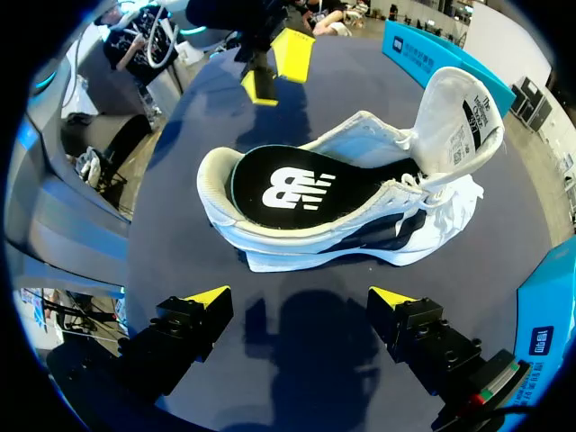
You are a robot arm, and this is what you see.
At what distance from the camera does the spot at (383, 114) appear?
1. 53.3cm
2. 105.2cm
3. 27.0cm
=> 3. 27.0cm
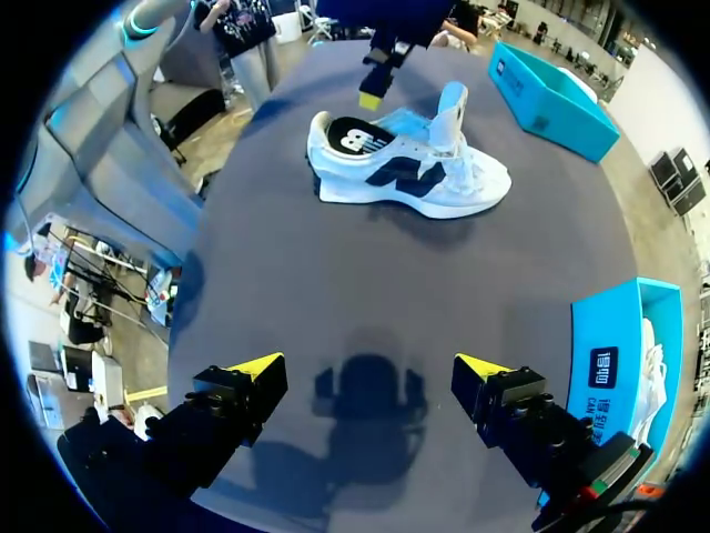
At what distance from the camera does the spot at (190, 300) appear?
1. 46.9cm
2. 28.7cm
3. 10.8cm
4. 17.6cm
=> 2. 28.7cm
